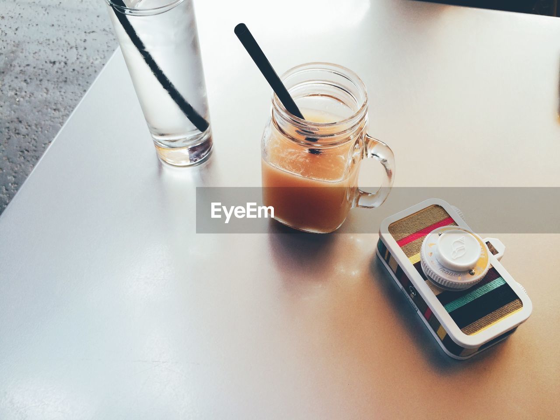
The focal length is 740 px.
- Estimate the real-world distance between the jar rim at 325,68 and the black straw in drinking glass at 269,74.
- About 6.6 centimeters.
- quick q: pixel 141,165 under 30 centimeters from the cam? True or false?
- False.
- please estimate depth for the black straw in drinking glass at 269,74
- Somewhere near 51.8 centimeters.
- Looking at this photo, what's the depth of the jar rim at 325,68?
- 56.7 centimeters or so.
- How far is the glass mason jar mug at 320,150 from where the picture was taken?
- The glass mason jar mug at 320,150 sits about 53.6 centimeters away.
- What's the distance to pixel 429,154 from the camera position?
- Somewhere near 64.6 centimeters.
- Give the 3D distance separating the glass handle of mug at 388,177 and the glass mason jar mug at 320,150.
- It comes to 6.3 centimeters.
